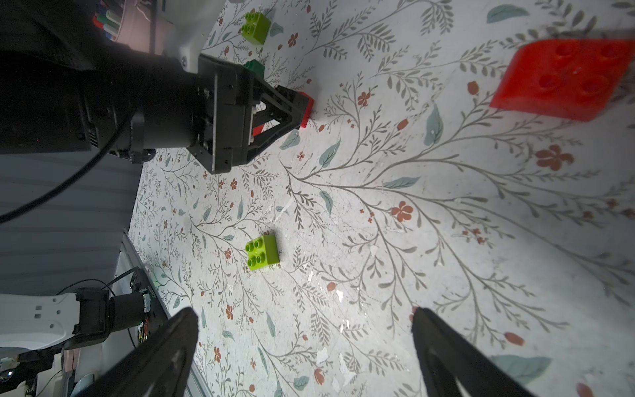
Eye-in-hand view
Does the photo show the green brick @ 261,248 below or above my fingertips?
above
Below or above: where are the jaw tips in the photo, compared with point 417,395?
above
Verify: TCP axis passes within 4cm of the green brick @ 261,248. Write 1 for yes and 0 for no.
0
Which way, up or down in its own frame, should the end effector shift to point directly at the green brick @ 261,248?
down
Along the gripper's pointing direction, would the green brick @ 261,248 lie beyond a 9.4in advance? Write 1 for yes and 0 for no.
0
